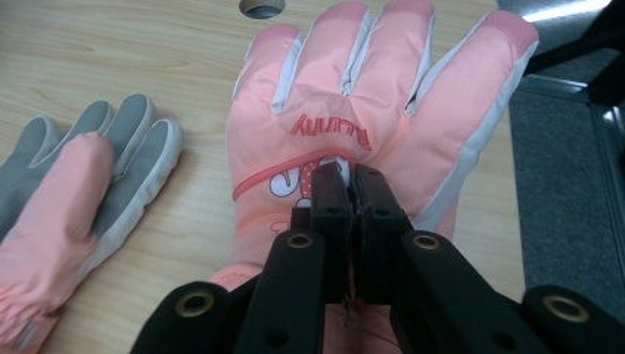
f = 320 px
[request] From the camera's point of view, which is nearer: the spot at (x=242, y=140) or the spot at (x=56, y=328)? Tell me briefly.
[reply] The spot at (x=242, y=140) is closer.
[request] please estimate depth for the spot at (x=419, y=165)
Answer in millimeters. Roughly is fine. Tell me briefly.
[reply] Roughly 119 millimeters from the viewpoint.
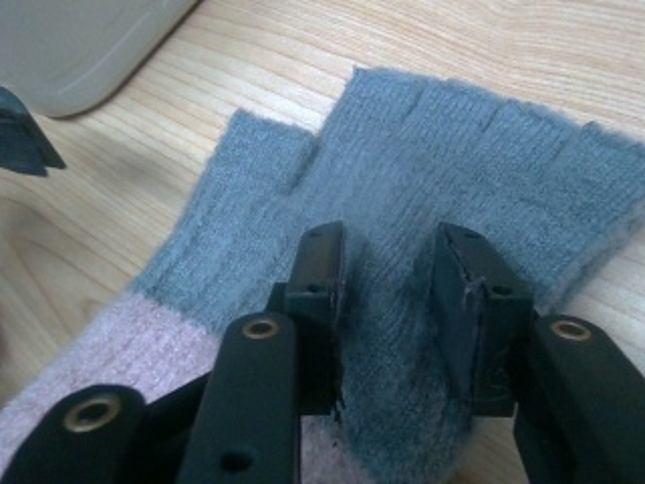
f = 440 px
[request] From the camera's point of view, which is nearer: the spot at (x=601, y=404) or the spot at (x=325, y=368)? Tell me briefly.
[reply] The spot at (x=601, y=404) is closer.
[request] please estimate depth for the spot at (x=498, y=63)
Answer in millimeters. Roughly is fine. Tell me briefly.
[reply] Roughly 148 millimeters from the viewpoint.
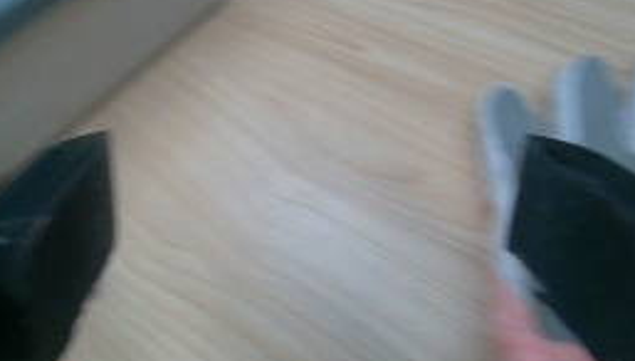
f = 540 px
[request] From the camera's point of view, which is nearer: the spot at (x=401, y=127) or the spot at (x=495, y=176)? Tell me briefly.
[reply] The spot at (x=495, y=176) is closer.
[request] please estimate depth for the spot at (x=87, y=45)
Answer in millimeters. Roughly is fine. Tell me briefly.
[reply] Roughly 273 millimeters from the viewpoint.
